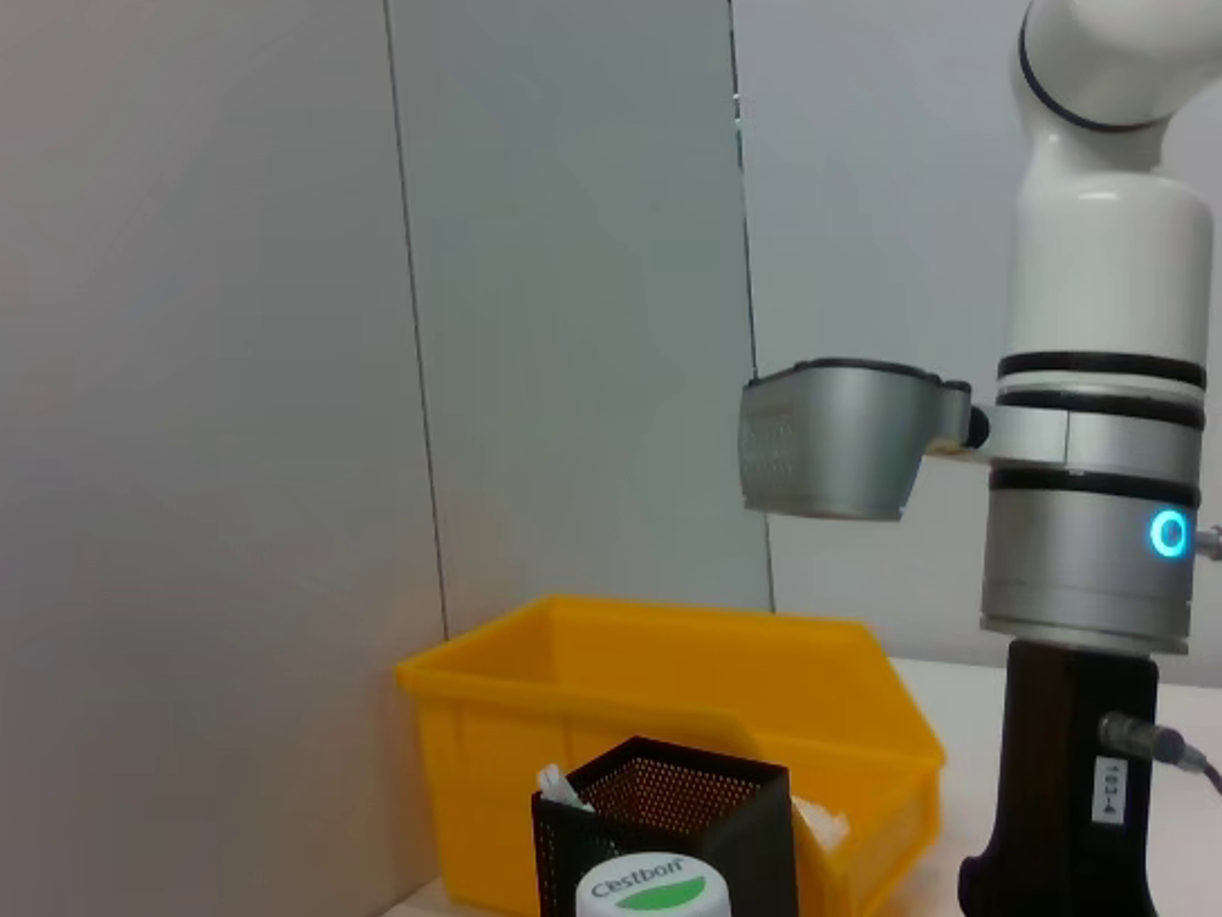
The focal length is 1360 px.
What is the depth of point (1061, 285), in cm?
43.6
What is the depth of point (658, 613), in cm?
71.7
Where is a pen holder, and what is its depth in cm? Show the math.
Location: (667, 799)
Endpoints: (534, 827), (790, 827)
Span in the image = 790 - 534 = 256 px
Physical span ≈ 9.6 cm
Distance = focal length · physical span / span in the image = 1360 · 9.6 / 256 = 51.0 cm
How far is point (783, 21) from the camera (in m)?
0.985
